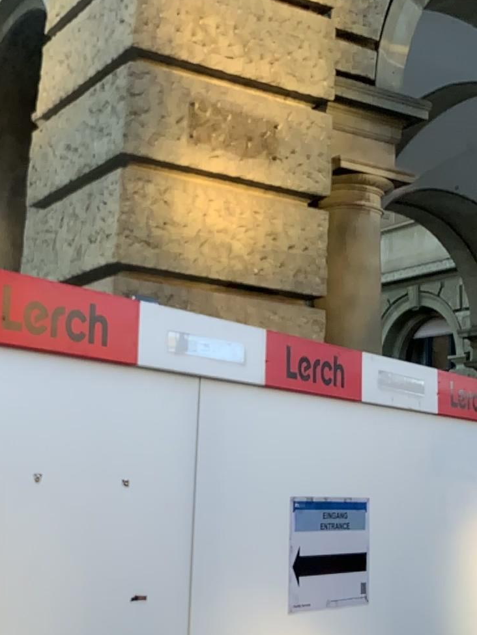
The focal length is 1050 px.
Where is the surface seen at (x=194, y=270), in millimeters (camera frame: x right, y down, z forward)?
(-201, -217, 4773)

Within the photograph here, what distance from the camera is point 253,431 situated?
2.68 meters

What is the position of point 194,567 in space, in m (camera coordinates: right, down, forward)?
(-0.10, 0.58, 2.48)

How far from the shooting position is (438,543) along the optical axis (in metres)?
3.47

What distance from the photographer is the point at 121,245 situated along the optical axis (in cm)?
466

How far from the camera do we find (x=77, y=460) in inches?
86.0

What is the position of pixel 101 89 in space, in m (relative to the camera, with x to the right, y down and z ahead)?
(-0.65, -1.08, 4.90)

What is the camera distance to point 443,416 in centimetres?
356

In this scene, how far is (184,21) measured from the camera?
4909mm

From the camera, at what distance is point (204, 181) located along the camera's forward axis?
485cm

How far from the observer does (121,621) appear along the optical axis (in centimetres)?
227

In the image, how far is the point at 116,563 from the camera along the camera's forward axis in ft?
7.43
